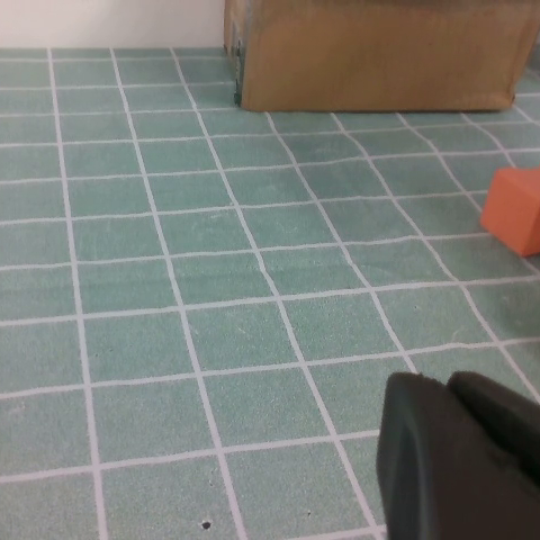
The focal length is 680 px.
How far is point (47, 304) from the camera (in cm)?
32.6
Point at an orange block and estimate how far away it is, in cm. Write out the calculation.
Location: (512, 218)
Edges: (511, 168), (511, 249)
Size in pixels = 249 - 168 = 81 px
True size ~ 4.3 cm
Distance = focal length * true size / size in pixels = 680 * 4.3 / 81 = 36.1 cm
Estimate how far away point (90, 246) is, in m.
0.360
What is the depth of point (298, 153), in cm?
44.6
